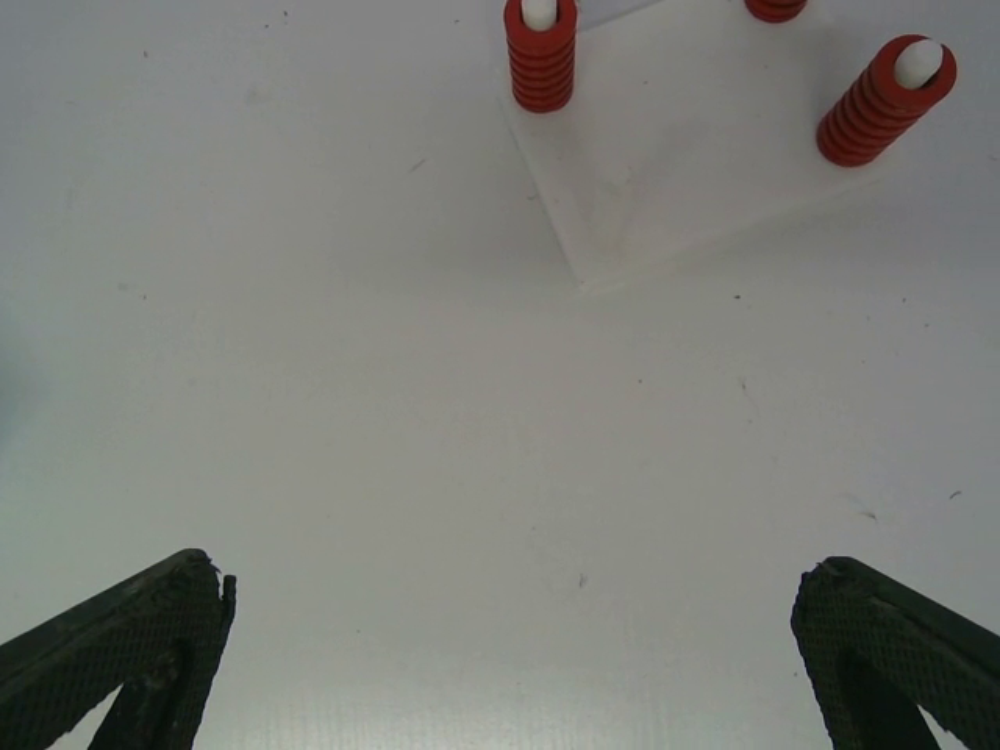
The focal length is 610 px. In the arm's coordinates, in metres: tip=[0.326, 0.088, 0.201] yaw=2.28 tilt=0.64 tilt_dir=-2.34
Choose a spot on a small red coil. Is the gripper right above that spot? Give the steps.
Small red coil: pixel (877, 110)
Going straight down, the gripper lands at: (535, 521)
Error right in the picture ≈ 0.140 m
Error up in the picture ≈ 0.160 m
Picture right, in the arm's axes = (cos(yaw), sin(yaw)) = (cos(2.28), sin(2.28)) = (-0.651, 0.759)
Picture up, in the arm's axes = (-sin(yaw), cos(yaw)) = (-0.759, -0.651)
Move = error right · picture right + error up · picture up = 0.140 · (-0.651, 0.759) + 0.160 · (-0.759, -0.651) = (-0.213, 0.002) m
Target = tip + move = (0.326, 0.088) + (-0.213, 0.002) = (0.113, 0.090) m
Distance to move = √((-0.213)² + 0.002²) = 0.213 m
Lined up (within 0.02 m)? 0.213 ≥ 0.02, so no
